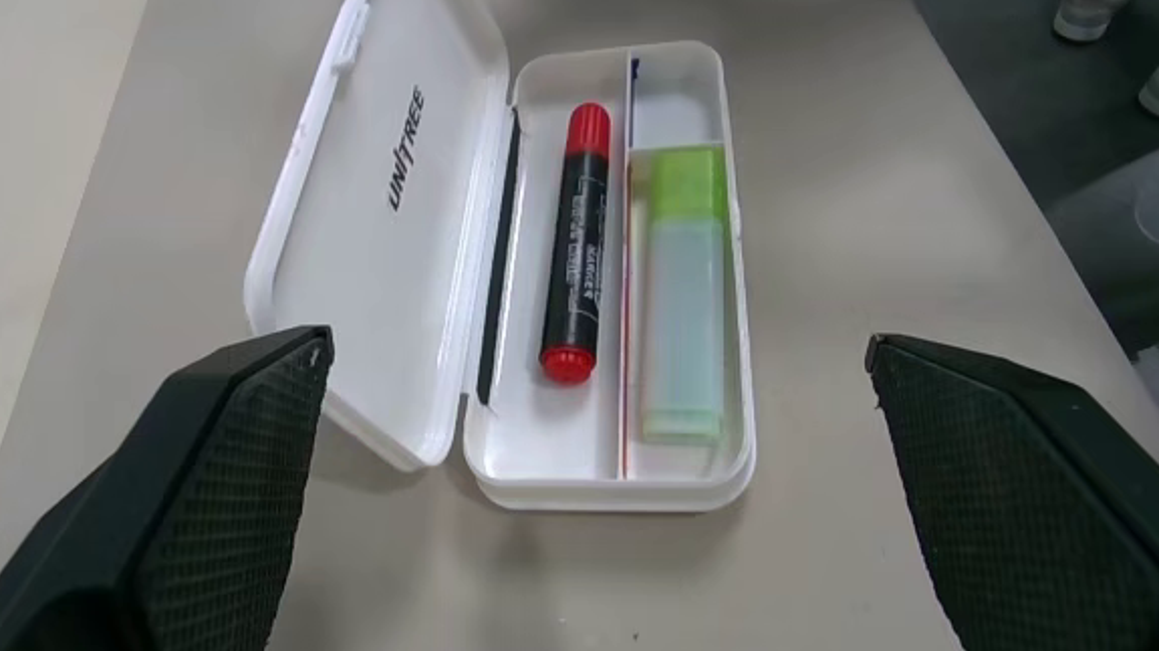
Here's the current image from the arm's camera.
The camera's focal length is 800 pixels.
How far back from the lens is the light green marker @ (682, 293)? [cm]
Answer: Approximately 27.1 cm.
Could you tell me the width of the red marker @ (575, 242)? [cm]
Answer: Approximately 1.7 cm.
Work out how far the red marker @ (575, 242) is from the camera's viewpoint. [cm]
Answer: Somewhere near 27.7 cm.
